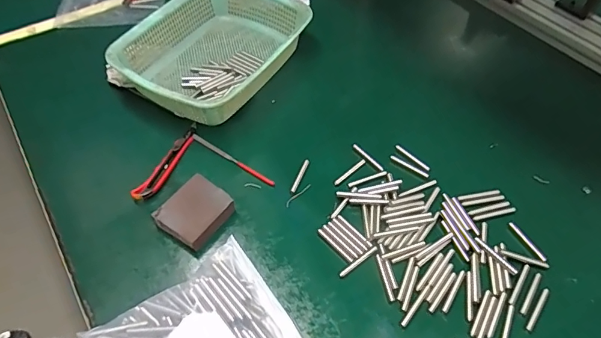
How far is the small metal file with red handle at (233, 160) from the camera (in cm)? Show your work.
Opposite edges: (192, 135), (274, 185)
Physical size across the line of sight ≈ 13.7 cm
Size in the image = √((274 − 192)² + (185 − 135)²) = 96 px
Focal length ≈ 440 px
Distance = focal length × physical size ÷ size in the image = 440 × 13.7 ÷ 96 = 62.8 cm
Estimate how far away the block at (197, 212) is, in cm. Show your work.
Opposite edges: (216, 185), (171, 235)
Physical size across the line of sight ≈ 8.6 cm
Size in the image = √((216 − 171)² + (235 − 185)²) = 67 px
Distance = focal length × physical size ÷ size in the image = 440 × 8.6 ÷ 67 = 56.5 cm
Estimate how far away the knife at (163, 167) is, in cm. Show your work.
Opposite edges: (196, 129), (133, 199)
Physical size across the line of sight ≈ 13.4 cm
Size in the image = √((196 − 133)² + (199 − 129)²) = 94 px
Distance = focal length × physical size ÷ size in the image = 440 × 13.4 ÷ 94 = 62.7 cm
